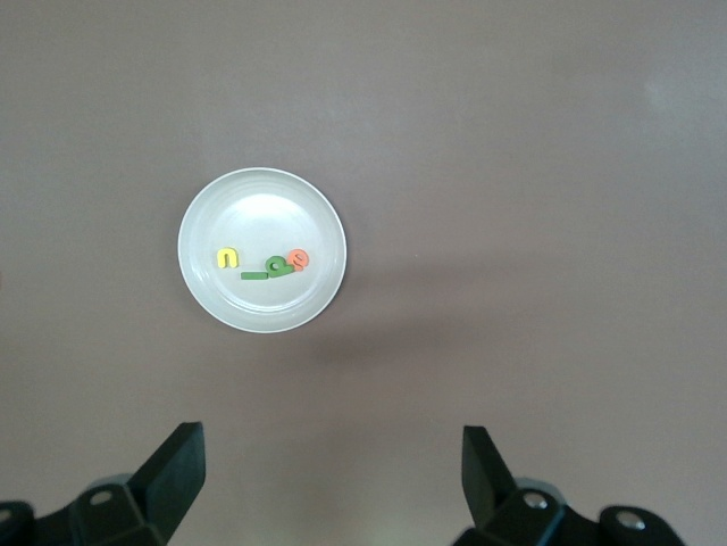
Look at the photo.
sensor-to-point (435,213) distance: 549 mm.
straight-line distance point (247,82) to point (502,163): 322 mm.
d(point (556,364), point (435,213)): 264 mm.
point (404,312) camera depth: 569 mm.
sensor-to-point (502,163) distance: 543 mm.
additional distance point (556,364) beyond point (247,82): 79 mm.
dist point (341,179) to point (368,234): 76 mm.
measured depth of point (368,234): 550 mm.
